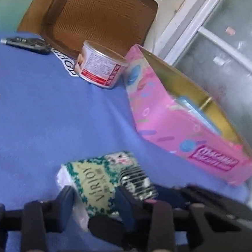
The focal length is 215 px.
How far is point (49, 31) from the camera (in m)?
0.473
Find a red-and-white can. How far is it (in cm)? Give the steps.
Pixel: (100, 64)
Endpoints: (78, 55), (120, 76)
Size in the image = √((120 - 78)² + (76 - 55)²) = 47 px
Actual size ≈ 7.8 cm
Depth = focal length × actual size / size in the image = 215 × 7.8 / 47 = 35.7 cm
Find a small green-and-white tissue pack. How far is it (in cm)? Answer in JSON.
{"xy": [103, 182], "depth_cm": 16.3}
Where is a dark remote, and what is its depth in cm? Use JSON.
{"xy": [26, 42], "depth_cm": 32.9}
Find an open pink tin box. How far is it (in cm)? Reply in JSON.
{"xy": [183, 122], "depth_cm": 28.2}
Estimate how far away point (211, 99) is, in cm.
58.2
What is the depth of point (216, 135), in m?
0.295
